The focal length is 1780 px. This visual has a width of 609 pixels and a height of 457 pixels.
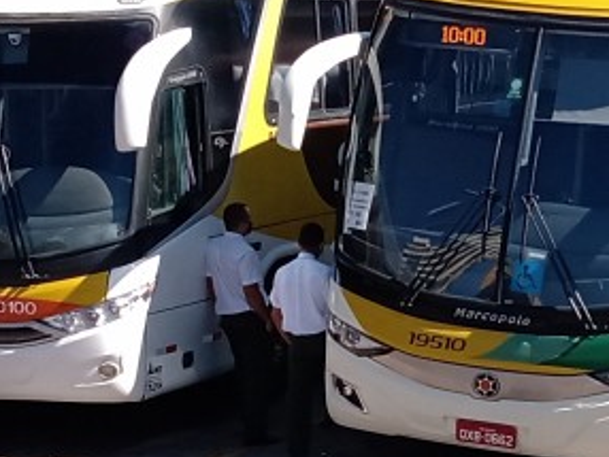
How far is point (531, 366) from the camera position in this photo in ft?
33.6

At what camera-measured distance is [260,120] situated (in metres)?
13.2

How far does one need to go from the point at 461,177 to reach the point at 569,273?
0.90 meters

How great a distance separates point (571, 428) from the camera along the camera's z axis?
404 inches

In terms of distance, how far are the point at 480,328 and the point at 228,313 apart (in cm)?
239

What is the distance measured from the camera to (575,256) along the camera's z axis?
33.6 ft

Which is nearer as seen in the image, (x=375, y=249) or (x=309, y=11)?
(x=375, y=249)

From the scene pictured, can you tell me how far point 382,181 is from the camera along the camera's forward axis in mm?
10878

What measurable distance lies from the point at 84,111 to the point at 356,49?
184 centimetres

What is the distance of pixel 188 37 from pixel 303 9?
2.75 meters

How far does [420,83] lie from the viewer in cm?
1091

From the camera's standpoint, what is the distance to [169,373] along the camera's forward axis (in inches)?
476

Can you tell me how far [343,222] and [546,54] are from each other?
163 cm

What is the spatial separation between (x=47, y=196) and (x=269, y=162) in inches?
90.0

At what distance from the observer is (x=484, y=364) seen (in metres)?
10.3

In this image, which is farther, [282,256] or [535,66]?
[282,256]

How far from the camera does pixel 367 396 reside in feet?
35.5

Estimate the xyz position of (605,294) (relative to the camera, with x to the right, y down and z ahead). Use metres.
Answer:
(1.73, 0.38, 10.18)

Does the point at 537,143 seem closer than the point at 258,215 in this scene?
Yes

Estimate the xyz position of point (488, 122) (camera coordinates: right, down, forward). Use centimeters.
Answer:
(110, -64, 1059)

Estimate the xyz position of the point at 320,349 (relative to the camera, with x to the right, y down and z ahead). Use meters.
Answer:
(0.10, 0.79, 11.57)
